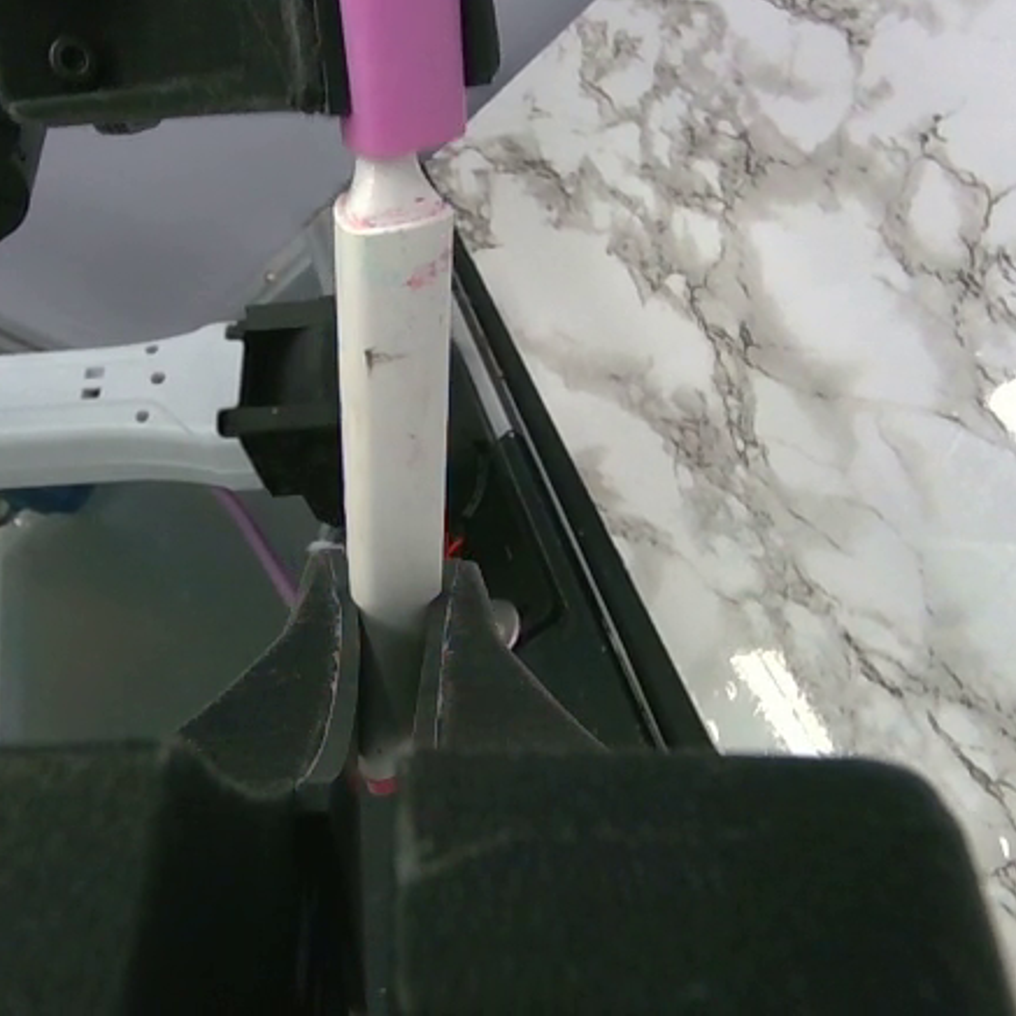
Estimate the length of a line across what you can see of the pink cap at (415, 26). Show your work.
True size ~ 1.1 cm
Opposite edges: (344, 31), (462, 24)
Size in the image = sqrt((462 - 344)**2 + (31 - 24)**2) = 118 px
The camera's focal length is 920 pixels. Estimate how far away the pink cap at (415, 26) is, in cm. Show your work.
Distance = focal length * true size / size in the image = 920 * 1.1 / 118 = 8.6 cm
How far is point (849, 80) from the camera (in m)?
0.430
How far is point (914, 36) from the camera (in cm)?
41.6
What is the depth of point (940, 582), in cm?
33.0
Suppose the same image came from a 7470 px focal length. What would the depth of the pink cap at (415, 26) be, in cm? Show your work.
Distance = focal length * true size / size in the image = 7470 * 1.1 / 118 = 69.6 cm
